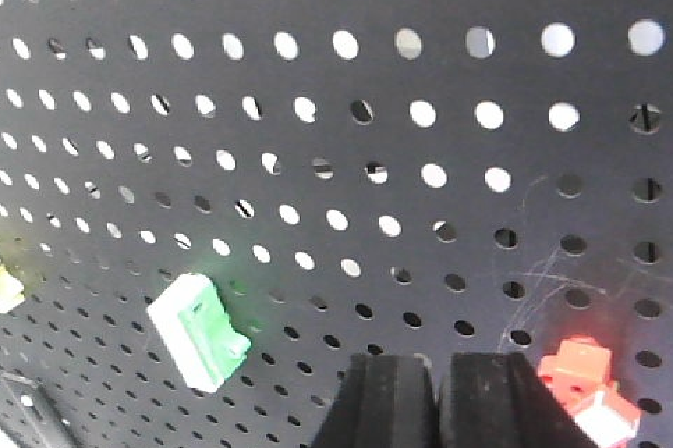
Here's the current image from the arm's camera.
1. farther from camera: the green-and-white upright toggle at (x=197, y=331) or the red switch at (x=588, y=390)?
The green-and-white upright toggle.
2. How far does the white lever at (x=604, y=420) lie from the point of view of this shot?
Roughly 18 centimeters.
